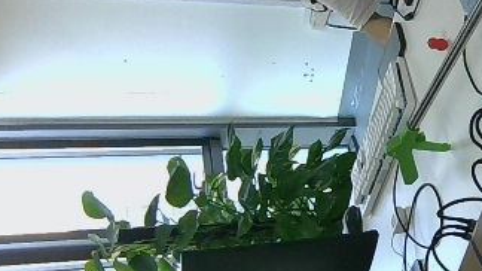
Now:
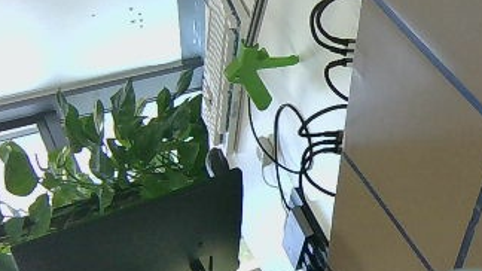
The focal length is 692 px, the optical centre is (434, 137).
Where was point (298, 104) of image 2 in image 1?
[439, 187]
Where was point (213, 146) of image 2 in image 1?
[352, 204]
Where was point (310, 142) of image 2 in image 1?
[442, 223]
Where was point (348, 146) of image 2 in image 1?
[478, 236]
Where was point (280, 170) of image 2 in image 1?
[408, 241]
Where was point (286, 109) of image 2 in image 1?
[427, 188]
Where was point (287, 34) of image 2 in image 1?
[445, 125]
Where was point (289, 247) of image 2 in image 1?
out of view
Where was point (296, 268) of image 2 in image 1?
out of view
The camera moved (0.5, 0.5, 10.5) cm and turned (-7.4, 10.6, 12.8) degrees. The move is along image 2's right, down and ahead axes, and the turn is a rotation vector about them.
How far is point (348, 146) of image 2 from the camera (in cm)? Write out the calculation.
Match in image 1: (478, 236)
Lens distortion: small
Without the rotation = (478, 236) rotated by (7.4, -10.6, -12.8) degrees = (361, 149)
Disparity in x = 361 − 348 = 13 px
Pixels from centre = 361 − 434 = -73 px
Depth = (focal length × move right − pixels from centre × move ahead) ÷ disparity = (692 × 0.5 − (-73) × 10.5) ÷ 13 = (346 − (-766.5)) ÷ 13 = 1112.5 ÷ 13 = 85.6 cm
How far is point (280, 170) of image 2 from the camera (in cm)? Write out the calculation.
Match in image 1: (408, 241)
Lens distortion: small
Without the rotation = (408, 241) rotated by (7.4, -10.6, -12.8) degrees = (294, 170)
Disparity in x = 294 − 280 = 14 px
Pixels from centre = 294 − 434 = -140 px
Depth = (focal length × move right − pixels from centre × move ahead) ÷ disparity = (692 × 0.5 − (-140) × 10.5) ÷ 14 = (346 − (-1470)) ÷ 14 = 1816 ÷ 14 = 129.7 cm
